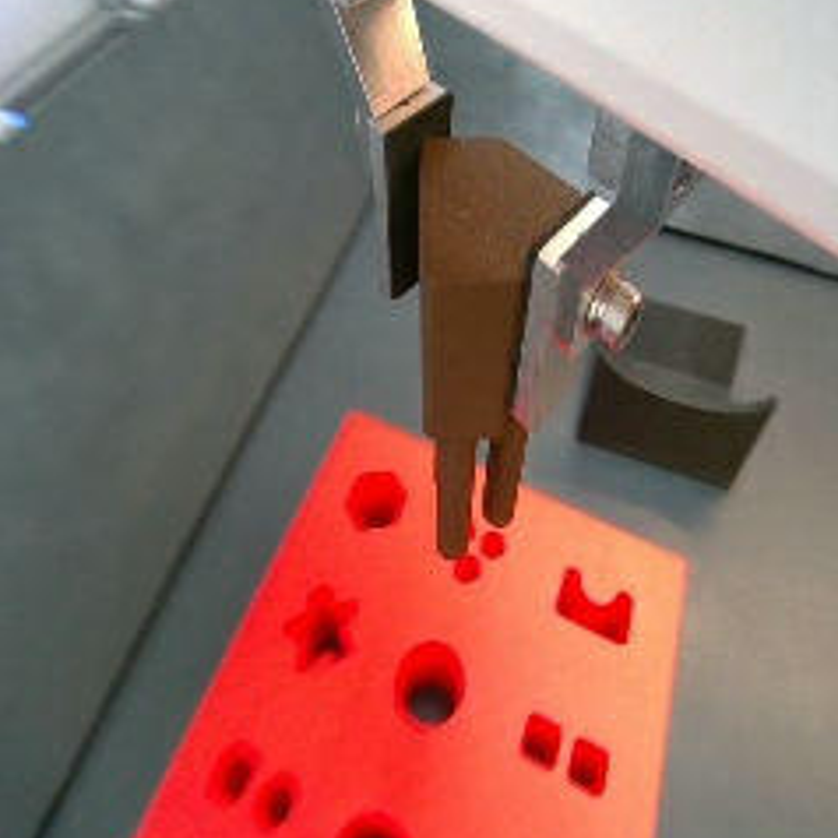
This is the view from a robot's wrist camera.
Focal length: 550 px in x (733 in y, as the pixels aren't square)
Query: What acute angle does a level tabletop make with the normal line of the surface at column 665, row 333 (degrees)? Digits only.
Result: 45
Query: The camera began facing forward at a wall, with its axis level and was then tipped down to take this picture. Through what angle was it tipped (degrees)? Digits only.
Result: 50
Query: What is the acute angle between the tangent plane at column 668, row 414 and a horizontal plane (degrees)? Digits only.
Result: 90
